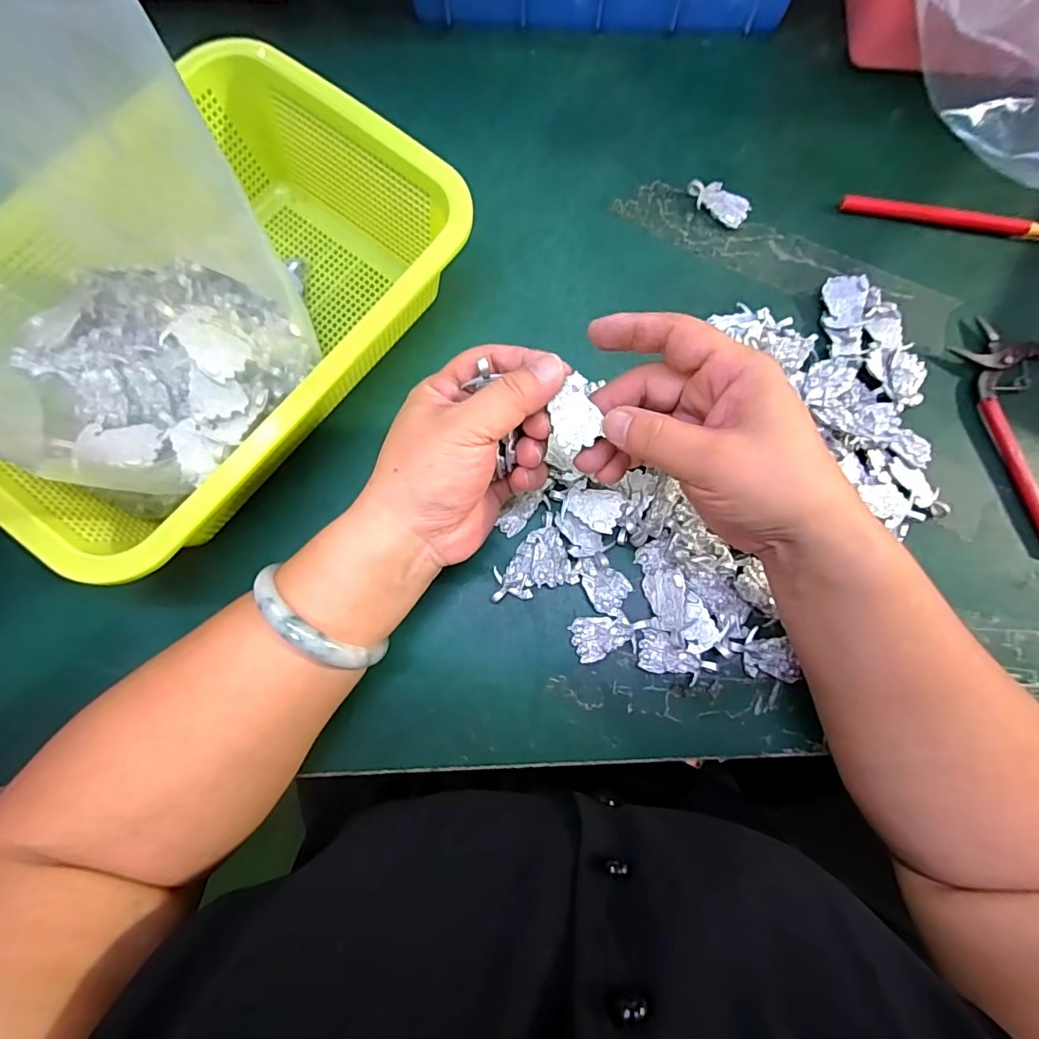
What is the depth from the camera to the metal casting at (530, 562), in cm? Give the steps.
Edges: (491, 598), (573, 564)
Physical size across the view ≈ 5.1 cm
Size in pixels = √((573 - 491)² + (598 - 564)²) = 89 px
Focal length ≈ 510 px
Depth = focal length · physical size / size in pixels = 510 · 5.1 / 89 = 29.2 cm
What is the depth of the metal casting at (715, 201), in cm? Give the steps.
Edges: (690, 182), (745, 220)
Physical size across the view ≈ 4.6 cm
Size in pixels = √((745 - 690)² + (220 - 182)²) = 67 px
Depth = focal length · physical size / size in pixels = 510 · 4.6 / 67 = 35.0 cm
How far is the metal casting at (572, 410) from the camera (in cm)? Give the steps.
Edges: (569, 375), (574, 457)
Physical size across the view ≈ 3.9 cm
Size in pixels = √((574 - 569)² + (457 - 375)²) = 82 px
Depth = focal length · physical size / size in pixels = 510 · 3.9 / 82 = 24.3 cm
